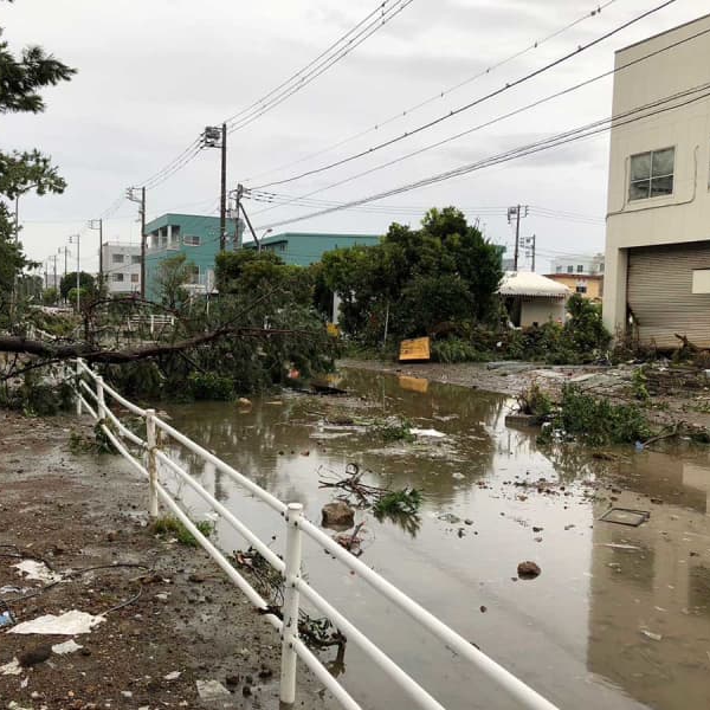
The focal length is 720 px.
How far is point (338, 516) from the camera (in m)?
6.87
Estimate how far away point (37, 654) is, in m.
3.54
